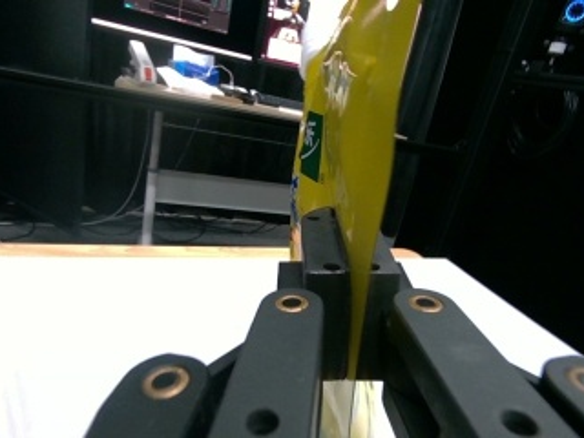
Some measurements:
(1) Please give distance of pixel [212, 241] from pixel [258, 236]. Use millimeters. A rough figure will do.
Solution: 273 millimeters
(2) Please give distance of pixel [0, 364] from pixel [272, 70]. Use millimeters. A rough figure will do.
Solution: 1865 millimeters
(3) Please give distance of pixel [214, 354] from pixel [66, 331]. Use millimeters. A rough figure will do.
Solution: 121 millimeters
